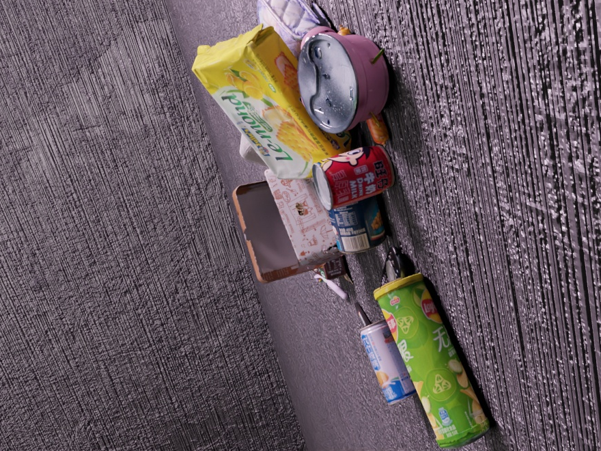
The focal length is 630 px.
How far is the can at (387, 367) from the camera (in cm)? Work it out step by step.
Opposite edges: (371, 323), (401, 399)
True size across the view ≈ 13.9 cm
Size in the image = √((401 - 371)² + (399 - 323)²) = 82 px
Depth = focal length · true size / size in the image = 630 · 13.9 / 82 = 106.8 cm
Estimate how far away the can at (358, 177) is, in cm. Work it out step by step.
Opposite edges: (316, 189), (392, 163)
True size across the view ≈ 10.7 cm
Size in the image = √((392 - 316)² + (189 - 163)²) = 80 px
Depth = focal length · true size / size in the image = 630 · 10.7 / 80 = 84.3 cm
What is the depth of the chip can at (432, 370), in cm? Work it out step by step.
Opposite edges: (394, 280), (468, 444)
True size across the view ≈ 23.2 cm
Size in the image = √((468 - 394)² + (444 - 280)²) = 180 px
Depth = focal length · true size / size in the image = 630 · 23.2 / 180 = 81.2 cm
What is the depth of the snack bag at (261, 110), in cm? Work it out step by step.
Opposite edges: (215, 44), (310, 177)
True size across the view ≈ 23.3 cm
Size in the image = √((310 - 215)² + (177 - 44)²) = 163 px
Depth = focal length · true size / size in the image = 630 · 23.3 / 163 = 90.1 cm
